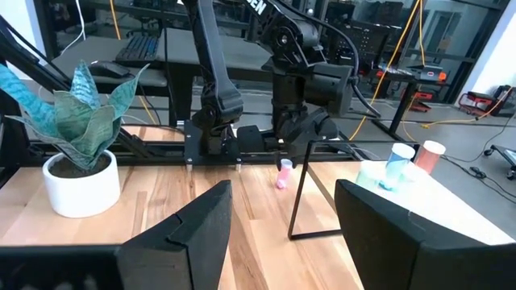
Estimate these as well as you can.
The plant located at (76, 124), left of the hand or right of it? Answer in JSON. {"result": "left"}
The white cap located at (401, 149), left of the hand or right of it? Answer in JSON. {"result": "right"}
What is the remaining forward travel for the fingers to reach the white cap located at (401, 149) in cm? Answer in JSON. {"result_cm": 23}
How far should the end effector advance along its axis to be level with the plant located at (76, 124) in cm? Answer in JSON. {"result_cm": 24}
